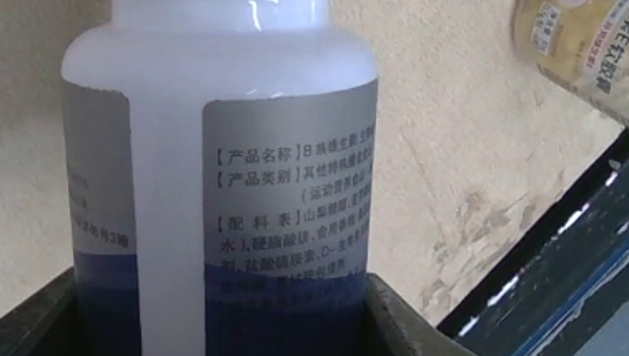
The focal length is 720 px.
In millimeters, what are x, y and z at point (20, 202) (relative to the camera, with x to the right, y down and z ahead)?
(-74, 6, 175)

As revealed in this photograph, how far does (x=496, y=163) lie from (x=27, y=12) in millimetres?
188

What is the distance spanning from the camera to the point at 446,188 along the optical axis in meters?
0.272

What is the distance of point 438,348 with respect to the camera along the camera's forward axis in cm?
10.1

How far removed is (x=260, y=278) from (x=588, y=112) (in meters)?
0.228

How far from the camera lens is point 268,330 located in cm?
10.6

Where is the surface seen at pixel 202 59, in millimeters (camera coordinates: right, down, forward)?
(-15, -16, 95)

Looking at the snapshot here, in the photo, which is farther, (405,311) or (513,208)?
(513,208)

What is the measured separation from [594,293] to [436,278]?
12.0 cm

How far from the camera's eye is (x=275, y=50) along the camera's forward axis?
0.320 feet

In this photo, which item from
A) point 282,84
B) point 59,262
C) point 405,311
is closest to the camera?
point 282,84

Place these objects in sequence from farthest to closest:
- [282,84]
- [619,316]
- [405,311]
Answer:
1. [619,316]
2. [405,311]
3. [282,84]

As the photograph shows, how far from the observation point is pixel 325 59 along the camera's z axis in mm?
100

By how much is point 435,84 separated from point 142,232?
15.3 centimetres

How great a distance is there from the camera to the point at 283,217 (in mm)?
101

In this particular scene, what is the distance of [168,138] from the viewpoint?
0.096 m

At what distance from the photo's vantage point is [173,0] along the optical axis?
0.316 ft

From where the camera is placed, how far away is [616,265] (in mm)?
377

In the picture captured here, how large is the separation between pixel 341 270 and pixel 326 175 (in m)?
0.017

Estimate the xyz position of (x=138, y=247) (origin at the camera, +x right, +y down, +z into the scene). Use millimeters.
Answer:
(-25, 10, 101)

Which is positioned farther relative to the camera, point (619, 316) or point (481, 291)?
point (619, 316)

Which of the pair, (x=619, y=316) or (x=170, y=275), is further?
(x=619, y=316)
